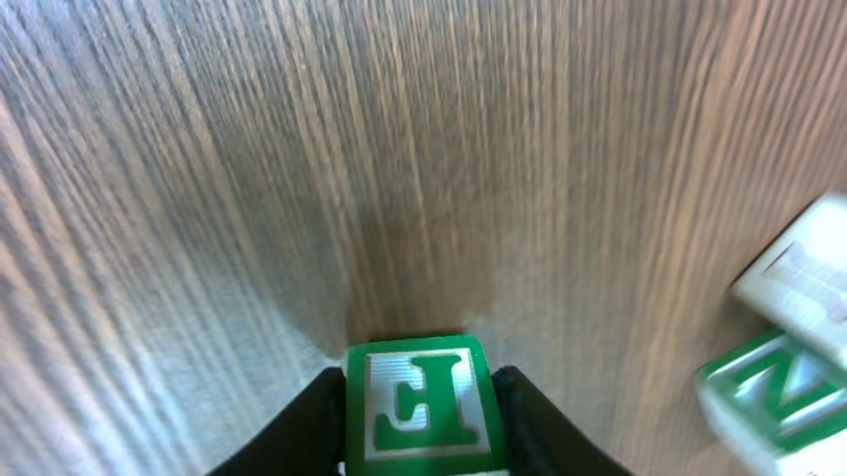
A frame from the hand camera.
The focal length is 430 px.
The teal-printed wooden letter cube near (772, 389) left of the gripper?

No.

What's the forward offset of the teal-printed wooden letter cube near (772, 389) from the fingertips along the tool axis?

Approximately 13 millimetres.

